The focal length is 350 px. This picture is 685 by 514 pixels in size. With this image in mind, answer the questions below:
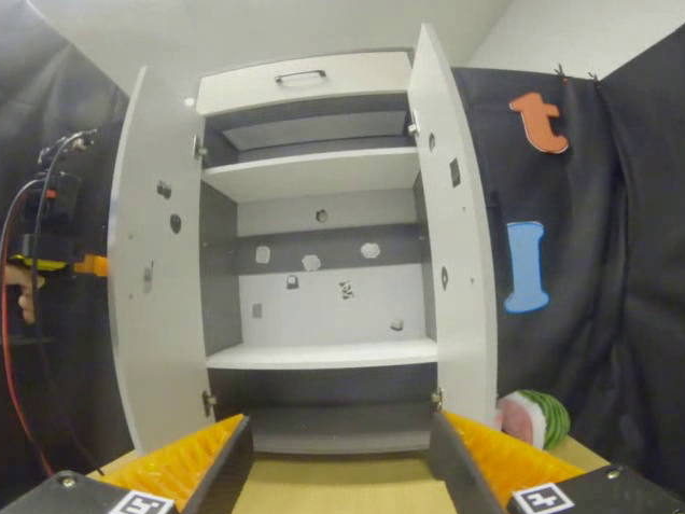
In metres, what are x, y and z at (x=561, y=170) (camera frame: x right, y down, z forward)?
(0.736, -0.340, 0.962)

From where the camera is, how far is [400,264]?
939mm

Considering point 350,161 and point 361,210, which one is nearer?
point 350,161

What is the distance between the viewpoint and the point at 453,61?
254.5 centimetres

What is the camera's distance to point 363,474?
63.6 centimetres

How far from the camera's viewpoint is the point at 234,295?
2.963 feet

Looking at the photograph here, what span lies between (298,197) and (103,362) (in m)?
0.87

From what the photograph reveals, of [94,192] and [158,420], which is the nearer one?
[158,420]

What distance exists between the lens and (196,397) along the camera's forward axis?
1.884 ft

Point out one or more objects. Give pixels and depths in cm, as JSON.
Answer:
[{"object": "wide panel", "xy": [152, 267], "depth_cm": 49.7}]

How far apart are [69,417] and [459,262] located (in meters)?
1.30

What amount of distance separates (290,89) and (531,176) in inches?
31.06

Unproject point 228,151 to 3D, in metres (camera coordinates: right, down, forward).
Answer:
(-0.314, -0.337, 0.885)

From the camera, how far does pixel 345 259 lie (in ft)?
3.13

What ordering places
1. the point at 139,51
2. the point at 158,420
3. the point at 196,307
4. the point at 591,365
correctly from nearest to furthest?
the point at 158,420 < the point at 196,307 < the point at 591,365 < the point at 139,51

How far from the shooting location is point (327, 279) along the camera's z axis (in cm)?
95.3

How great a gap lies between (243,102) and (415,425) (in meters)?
0.96

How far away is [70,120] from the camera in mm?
667
